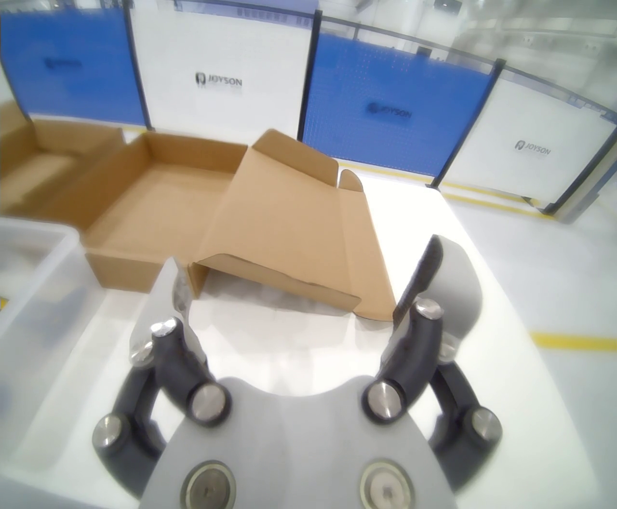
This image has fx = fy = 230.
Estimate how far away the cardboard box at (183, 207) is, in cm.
35.7
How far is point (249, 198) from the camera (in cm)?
35.5
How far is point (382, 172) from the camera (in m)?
2.45
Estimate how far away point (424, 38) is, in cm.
169.8
